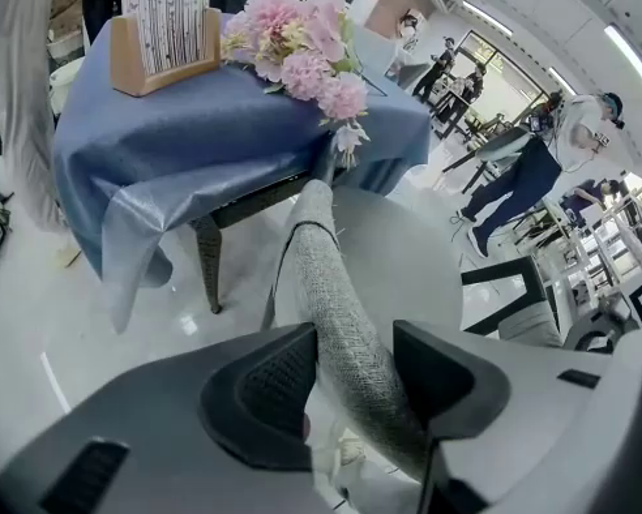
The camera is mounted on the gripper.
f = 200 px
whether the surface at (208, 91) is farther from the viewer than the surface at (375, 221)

no

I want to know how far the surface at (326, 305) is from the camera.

The depth is 0.102 m.

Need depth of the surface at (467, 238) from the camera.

It's roughly 1.362 m from the lens.

